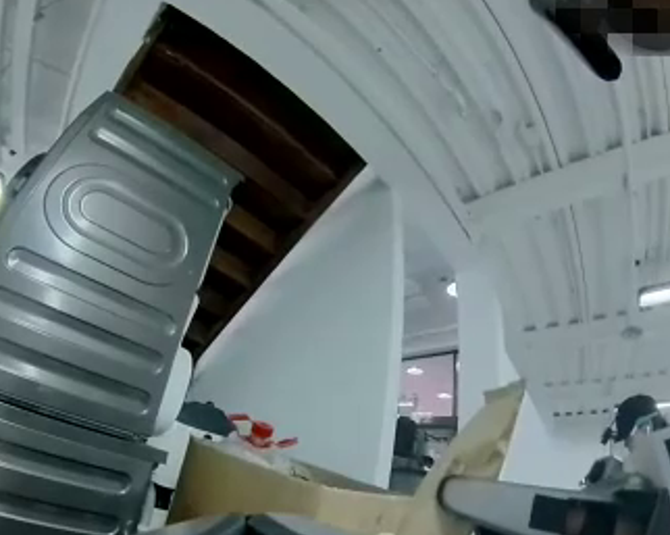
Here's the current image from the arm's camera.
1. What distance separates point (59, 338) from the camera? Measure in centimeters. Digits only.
43.8
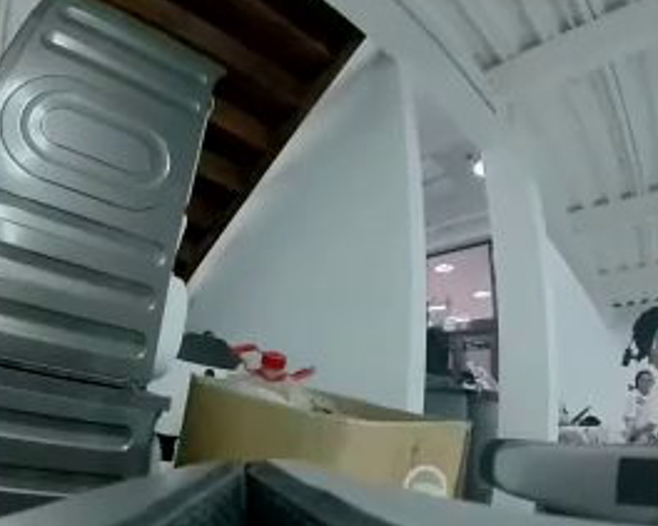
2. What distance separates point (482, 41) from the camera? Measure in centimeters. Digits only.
182.4
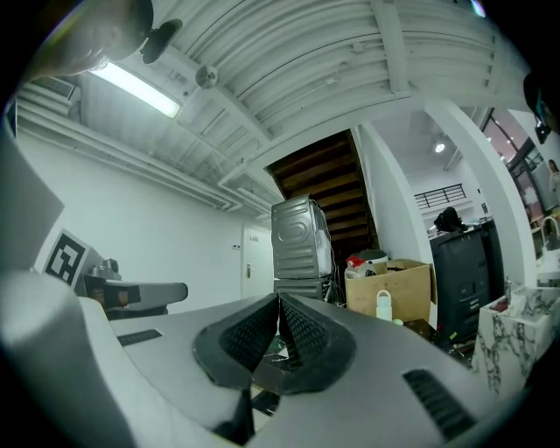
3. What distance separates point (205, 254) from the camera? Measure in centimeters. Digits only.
215.3
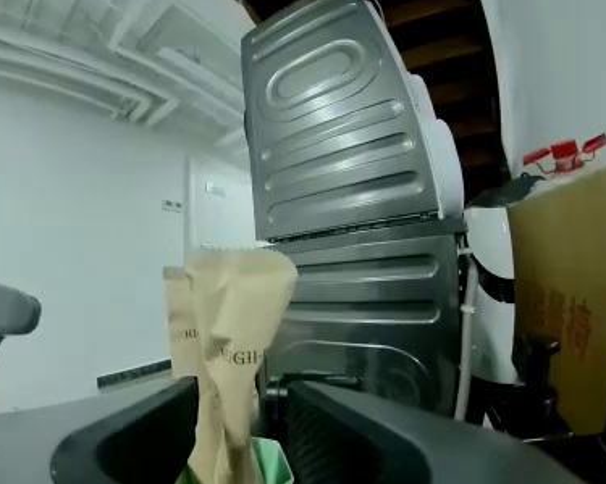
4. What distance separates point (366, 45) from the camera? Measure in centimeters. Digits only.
57.3
